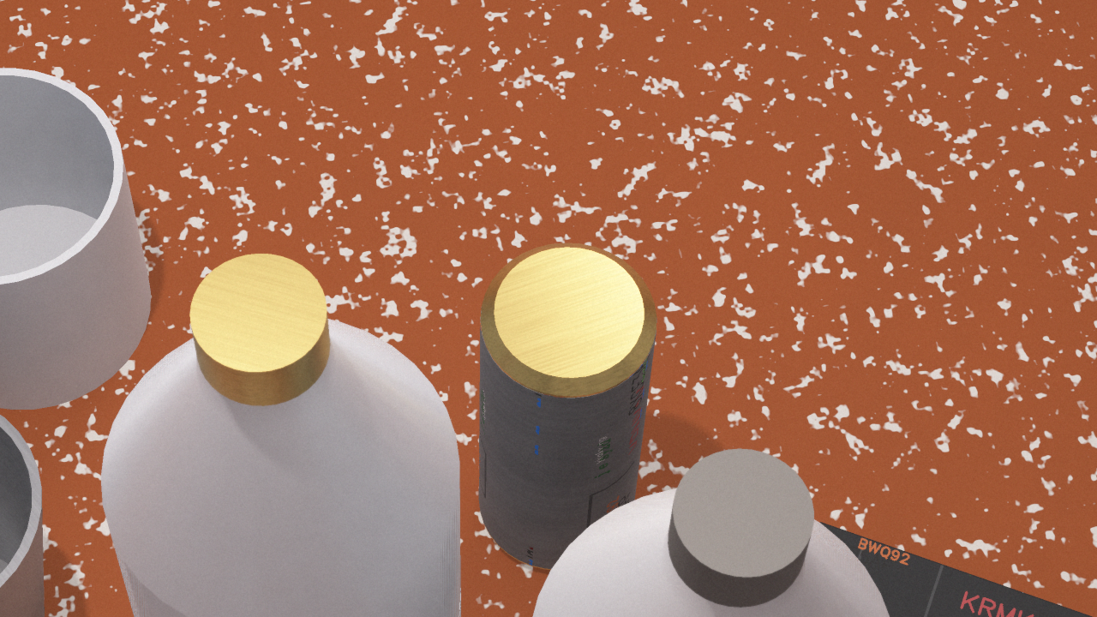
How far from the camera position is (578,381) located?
0.77m

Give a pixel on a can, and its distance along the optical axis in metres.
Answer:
(560,396), 0.766 metres

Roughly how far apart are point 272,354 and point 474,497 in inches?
13.16

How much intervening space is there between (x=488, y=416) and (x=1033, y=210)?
0.26 metres

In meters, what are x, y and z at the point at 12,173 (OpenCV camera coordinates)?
(-0.191, -0.048, 0.922)

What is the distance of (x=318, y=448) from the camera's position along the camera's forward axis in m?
0.59

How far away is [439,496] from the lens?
24.71 inches

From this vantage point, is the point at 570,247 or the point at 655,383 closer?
the point at 570,247

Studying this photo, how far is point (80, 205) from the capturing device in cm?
93.6

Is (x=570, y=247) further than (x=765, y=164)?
No

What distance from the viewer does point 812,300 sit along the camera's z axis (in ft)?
3.07

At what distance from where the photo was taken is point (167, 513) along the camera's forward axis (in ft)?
1.99

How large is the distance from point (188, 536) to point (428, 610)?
7.4 cm

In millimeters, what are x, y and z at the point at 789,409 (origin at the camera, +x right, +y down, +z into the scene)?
(85, 35, 912)

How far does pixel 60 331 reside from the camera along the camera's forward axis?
2.841 feet

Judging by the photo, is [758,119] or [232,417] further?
[758,119]

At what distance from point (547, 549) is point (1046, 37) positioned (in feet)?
0.98

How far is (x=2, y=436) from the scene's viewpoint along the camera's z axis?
31.60 inches
